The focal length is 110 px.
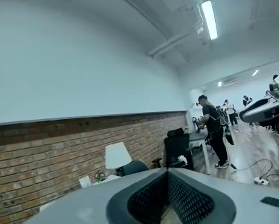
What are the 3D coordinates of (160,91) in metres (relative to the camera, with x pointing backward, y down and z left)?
(-2.216, -0.433, -0.441)

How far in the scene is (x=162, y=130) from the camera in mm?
2122

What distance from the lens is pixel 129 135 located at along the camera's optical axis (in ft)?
4.973

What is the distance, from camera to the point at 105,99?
124.8 cm

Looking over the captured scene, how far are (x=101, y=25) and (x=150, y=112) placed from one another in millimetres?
1644

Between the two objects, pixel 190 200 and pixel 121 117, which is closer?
pixel 190 200

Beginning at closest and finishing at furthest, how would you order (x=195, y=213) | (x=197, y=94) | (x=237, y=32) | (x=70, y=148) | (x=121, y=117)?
(x=195, y=213)
(x=70, y=148)
(x=121, y=117)
(x=237, y=32)
(x=197, y=94)

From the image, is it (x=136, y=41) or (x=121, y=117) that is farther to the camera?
(x=136, y=41)

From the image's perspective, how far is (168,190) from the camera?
0.091 meters

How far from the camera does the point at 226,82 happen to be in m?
3.771

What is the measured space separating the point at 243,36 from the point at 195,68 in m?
1.827

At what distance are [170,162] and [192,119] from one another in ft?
6.639

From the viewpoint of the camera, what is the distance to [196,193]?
55mm

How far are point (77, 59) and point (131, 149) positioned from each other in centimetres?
130.1

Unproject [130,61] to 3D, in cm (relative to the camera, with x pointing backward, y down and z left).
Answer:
(-177.0, -86.3, 16.6)

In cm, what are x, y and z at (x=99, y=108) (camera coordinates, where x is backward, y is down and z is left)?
(-116.1, -3.5, 43.6)

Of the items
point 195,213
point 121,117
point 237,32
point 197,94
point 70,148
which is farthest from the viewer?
point 197,94

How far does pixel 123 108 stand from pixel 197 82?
2713 millimetres

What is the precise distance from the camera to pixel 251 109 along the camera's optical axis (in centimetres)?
18.3

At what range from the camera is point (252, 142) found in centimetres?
177.5

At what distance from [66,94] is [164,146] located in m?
1.814

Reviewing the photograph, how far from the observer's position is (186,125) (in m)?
3.104

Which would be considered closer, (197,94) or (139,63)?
(139,63)
